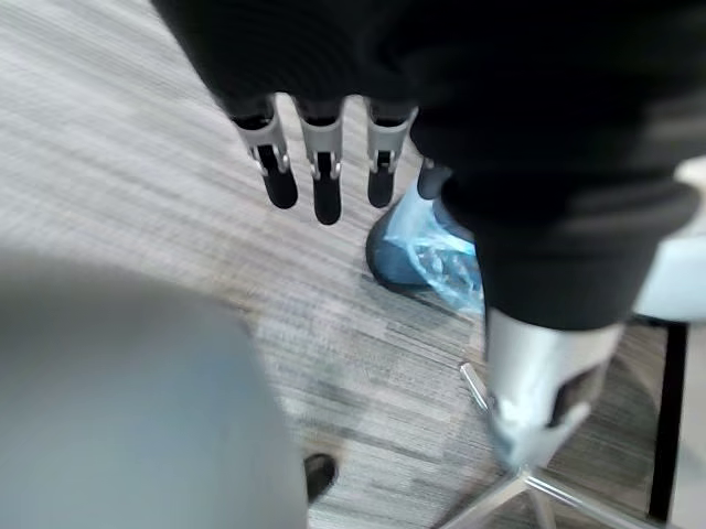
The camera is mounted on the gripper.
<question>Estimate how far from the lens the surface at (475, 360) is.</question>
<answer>27.1 in.</answer>
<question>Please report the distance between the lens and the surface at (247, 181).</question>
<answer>22.4 in.</answer>
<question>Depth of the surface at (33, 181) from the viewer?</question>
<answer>18.1 in.</answer>
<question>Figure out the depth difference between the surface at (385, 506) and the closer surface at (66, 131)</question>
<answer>3.6 in.</answer>
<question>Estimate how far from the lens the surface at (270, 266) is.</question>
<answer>22.1 in.</answer>
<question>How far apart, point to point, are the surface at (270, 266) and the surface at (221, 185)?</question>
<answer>6.1 in.</answer>
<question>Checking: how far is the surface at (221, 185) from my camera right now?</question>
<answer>21.7 in.</answer>
